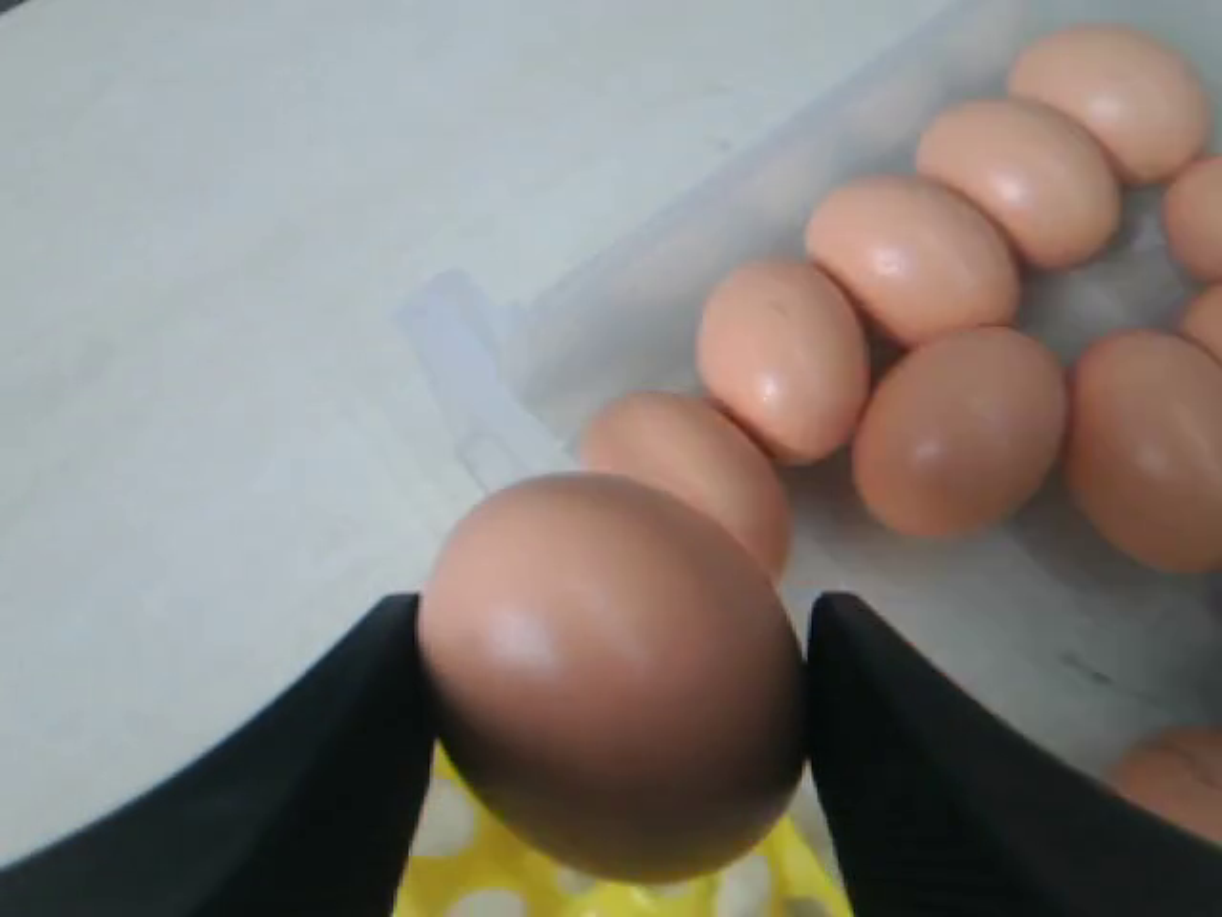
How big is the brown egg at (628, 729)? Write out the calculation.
Real size ≈ 4.7 cm
Edges: (570, 473), (663, 879)
Apparent size = √((663 - 570)² + (879 - 473)²) = 417 px
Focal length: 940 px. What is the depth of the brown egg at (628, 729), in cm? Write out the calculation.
Depth = focal length · real size / apparent size = 940 · 4.7 / 417 = 10.6 cm
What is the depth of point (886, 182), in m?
0.247
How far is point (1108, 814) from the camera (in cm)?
7.1
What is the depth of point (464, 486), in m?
0.267
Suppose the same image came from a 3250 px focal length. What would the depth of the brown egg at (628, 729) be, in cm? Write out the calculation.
Depth = focal length · real size / apparent size = 3250 · 4.7 / 417 = 36.6 cm
